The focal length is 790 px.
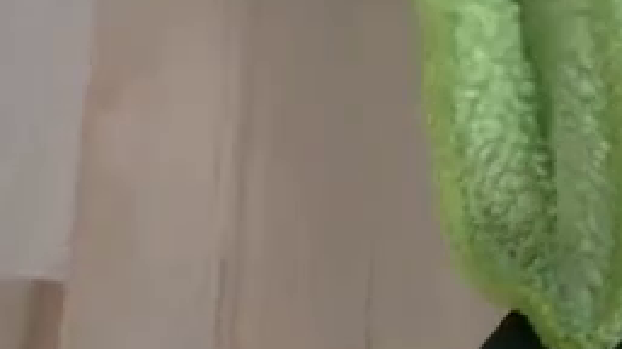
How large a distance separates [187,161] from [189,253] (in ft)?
0.062

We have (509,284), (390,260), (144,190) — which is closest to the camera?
(509,284)

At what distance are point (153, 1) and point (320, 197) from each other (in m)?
0.061

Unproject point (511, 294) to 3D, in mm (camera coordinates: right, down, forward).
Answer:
(26, 16, 99)

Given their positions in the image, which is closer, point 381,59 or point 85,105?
point 381,59

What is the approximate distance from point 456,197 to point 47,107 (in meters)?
0.113

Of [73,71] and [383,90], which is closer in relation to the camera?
[383,90]

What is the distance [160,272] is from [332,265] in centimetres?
3.9

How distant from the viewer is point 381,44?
0.493 ft

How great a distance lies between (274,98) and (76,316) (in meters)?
0.062

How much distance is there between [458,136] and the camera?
0.361ft

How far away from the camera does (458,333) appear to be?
13.3 cm

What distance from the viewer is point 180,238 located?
16.6 centimetres

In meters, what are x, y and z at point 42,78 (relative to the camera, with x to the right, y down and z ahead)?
(-0.058, -0.021, 0.191)

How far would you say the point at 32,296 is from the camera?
18.2 centimetres

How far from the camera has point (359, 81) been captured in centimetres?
15.1

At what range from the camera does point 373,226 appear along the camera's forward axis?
14.5cm

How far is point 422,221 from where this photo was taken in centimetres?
14.0

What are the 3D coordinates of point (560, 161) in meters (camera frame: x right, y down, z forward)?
(0.035, -0.002, 0.106)

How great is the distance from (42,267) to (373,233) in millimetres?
78

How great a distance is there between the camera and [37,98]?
191 mm

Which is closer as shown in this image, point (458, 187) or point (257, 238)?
point (458, 187)

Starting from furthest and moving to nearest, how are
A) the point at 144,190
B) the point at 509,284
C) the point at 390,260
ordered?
1. the point at 144,190
2. the point at 390,260
3. the point at 509,284
